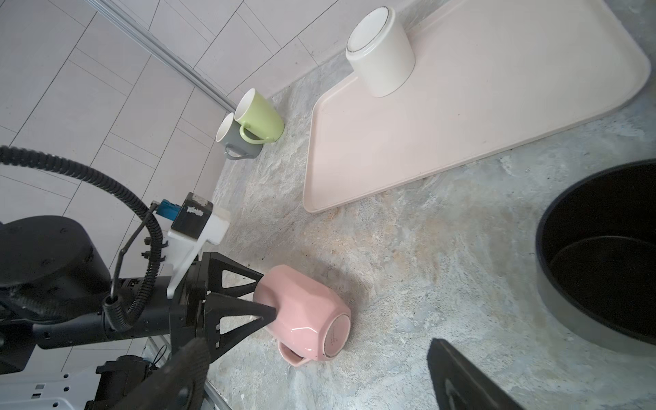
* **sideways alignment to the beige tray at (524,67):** 0.228 metres to the right
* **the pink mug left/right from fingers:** 0.009 metres to the left
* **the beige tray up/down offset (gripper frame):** 0.113 metres up
